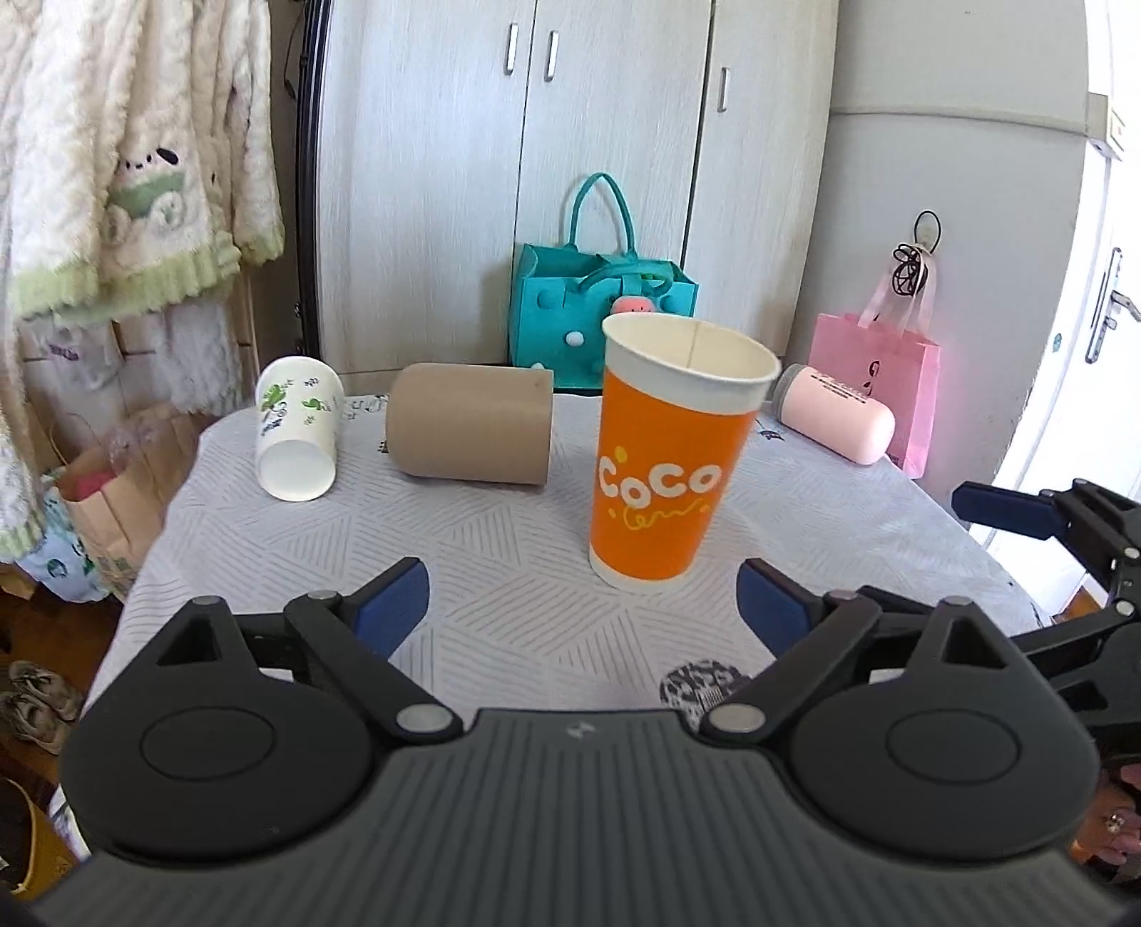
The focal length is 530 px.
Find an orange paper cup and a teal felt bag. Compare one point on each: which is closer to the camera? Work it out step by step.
Orange paper cup: pixel (683, 384), depth: about 20.8 cm
Teal felt bag: pixel (564, 291), depth: about 76.0 cm
Compare the depths: 20.8 < 76.0
Answer: orange paper cup
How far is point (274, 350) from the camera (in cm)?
100.9
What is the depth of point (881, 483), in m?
0.413
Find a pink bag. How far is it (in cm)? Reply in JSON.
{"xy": [885, 359], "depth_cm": 85.4}
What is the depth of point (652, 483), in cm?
23.6
